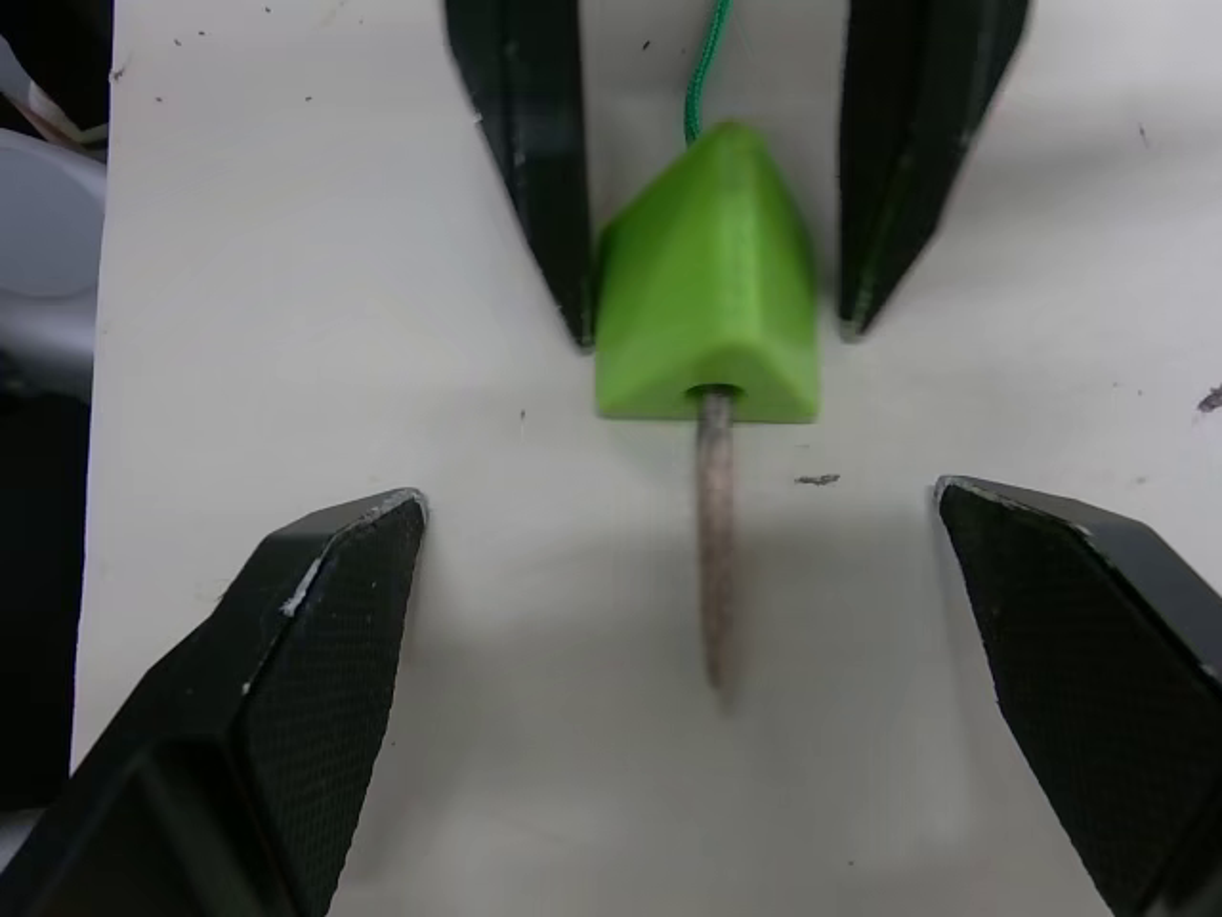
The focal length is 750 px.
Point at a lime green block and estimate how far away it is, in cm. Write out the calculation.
Position in the image: (707, 300)
Edge pixels: (706, 134), (706, 384)
Apparent span = 384 - 134 = 250 px
Physical span ≈ 3.0 cm
Depth = focal length × physical span / apparent span = 750 × 3.0 / 250 = 9.0 cm
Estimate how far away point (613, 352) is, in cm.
9.6
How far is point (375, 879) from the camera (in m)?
0.09
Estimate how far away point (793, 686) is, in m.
0.09
